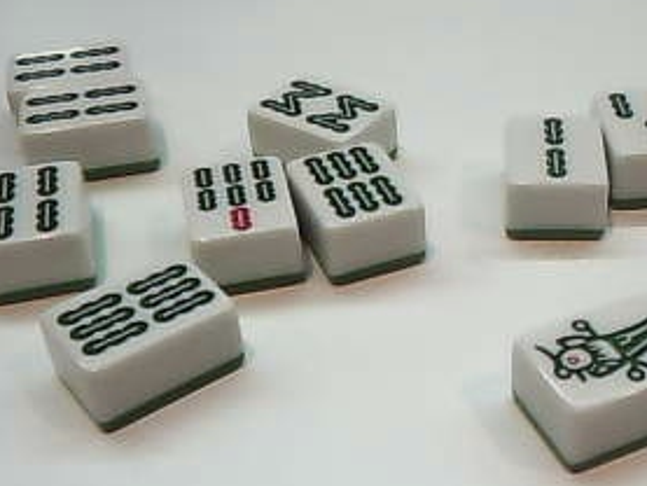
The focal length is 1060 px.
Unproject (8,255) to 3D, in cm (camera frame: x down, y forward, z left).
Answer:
(0.4, 33.4, 9.4)

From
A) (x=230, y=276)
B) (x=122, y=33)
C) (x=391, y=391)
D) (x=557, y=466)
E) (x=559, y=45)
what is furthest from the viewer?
(x=122, y=33)

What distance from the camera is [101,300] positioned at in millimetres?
305

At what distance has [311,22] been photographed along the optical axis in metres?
0.497

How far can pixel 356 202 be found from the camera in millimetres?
333

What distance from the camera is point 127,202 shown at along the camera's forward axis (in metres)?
0.387

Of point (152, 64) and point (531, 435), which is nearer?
point (531, 435)

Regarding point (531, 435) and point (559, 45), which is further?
point (559, 45)

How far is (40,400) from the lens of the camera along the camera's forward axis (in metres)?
0.306

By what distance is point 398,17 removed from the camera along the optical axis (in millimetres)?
494

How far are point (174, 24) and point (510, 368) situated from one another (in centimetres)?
28.0

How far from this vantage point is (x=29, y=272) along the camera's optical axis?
1.109 ft

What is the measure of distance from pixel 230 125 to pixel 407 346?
154 millimetres

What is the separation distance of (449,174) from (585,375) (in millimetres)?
137

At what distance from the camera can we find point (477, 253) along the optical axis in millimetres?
341

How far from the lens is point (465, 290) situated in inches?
12.83

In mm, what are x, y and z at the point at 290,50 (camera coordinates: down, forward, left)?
(-85, 475, 14)

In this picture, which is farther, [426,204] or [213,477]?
[426,204]

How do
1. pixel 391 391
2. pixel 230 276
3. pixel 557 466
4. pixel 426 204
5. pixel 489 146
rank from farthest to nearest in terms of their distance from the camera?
pixel 489 146 > pixel 426 204 > pixel 230 276 > pixel 391 391 > pixel 557 466

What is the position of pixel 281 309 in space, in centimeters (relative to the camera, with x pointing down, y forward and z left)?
(2.0, 32.7, 1.3)

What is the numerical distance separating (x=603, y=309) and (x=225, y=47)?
258 mm

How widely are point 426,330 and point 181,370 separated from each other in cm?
7.2

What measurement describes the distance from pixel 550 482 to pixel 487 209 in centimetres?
12.4
